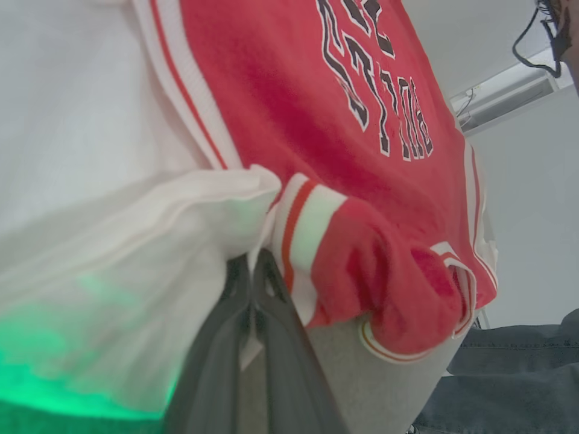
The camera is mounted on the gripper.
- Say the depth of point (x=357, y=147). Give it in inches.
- Its depth is about 6.3 in.
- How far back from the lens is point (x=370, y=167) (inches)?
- It's about 6.6 in away.
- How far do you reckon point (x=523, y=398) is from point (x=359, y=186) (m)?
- Roughly 0.586 m.
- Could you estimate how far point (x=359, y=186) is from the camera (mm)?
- About 164 mm.
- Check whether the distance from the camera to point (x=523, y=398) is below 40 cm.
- no
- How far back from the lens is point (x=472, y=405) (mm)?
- 534 mm or so.
